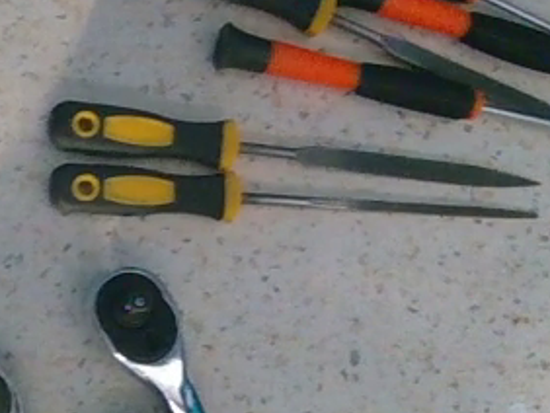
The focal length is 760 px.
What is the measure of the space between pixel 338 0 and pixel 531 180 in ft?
0.316

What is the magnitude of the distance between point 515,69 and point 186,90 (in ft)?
0.402

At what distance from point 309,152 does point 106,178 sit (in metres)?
0.070

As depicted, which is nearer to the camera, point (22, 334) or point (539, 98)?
point (22, 334)

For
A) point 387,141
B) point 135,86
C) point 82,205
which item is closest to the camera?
point 82,205

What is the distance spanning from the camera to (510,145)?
0.289 m

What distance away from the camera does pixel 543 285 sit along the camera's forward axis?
289mm

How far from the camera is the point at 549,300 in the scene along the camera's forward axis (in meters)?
0.290

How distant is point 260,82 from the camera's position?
26.3 cm

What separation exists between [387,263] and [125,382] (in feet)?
0.323

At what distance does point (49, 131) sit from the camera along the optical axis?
23.1 centimetres

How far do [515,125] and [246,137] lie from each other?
0.330 ft

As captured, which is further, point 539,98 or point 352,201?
point 539,98

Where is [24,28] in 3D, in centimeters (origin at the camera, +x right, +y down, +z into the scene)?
(-8.2, -5.9, 24.0)

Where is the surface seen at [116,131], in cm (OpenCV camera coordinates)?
(-5.0, -2.3, 23.2)

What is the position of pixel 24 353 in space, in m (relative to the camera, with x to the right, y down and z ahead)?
(-0.080, 0.047, 0.234)

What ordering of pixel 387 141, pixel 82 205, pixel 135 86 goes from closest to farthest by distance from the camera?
pixel 82 205, pixel 135 86, pixel 387 141

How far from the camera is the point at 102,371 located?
24.1 centimetres

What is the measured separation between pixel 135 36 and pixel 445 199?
0.123 metres

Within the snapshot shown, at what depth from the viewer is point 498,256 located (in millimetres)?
285

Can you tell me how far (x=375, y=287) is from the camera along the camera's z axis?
10.64 inches

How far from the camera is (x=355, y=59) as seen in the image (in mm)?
273

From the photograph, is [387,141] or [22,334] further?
[387,141]
